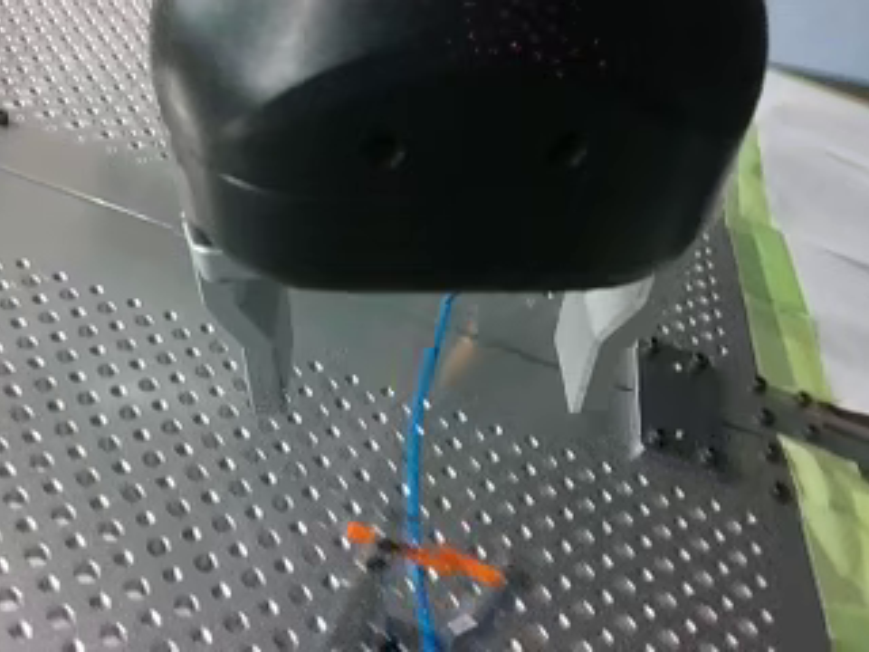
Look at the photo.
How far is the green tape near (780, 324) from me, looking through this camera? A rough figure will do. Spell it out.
twenty-three inches
